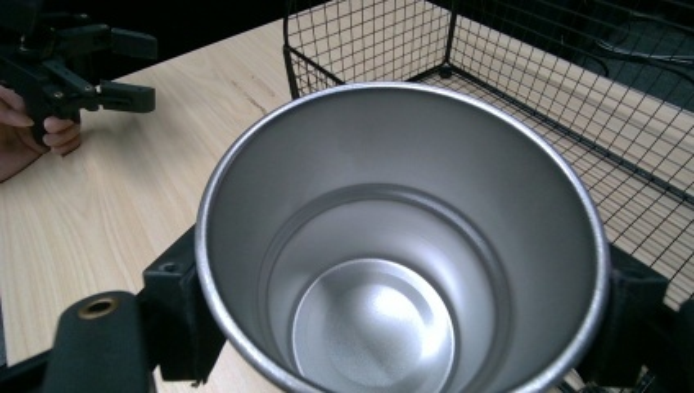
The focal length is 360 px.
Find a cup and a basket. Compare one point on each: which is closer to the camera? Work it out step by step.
Cup: at (401, 246), depth ≈ 11.3 cm
Basket: at (491, 66), depth ≈ 42.9 cm
Comparison: 11.3 < 42.9
Closer to the camera: cup
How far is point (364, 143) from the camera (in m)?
0.094
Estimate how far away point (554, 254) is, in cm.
7.2
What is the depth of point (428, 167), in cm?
9.6
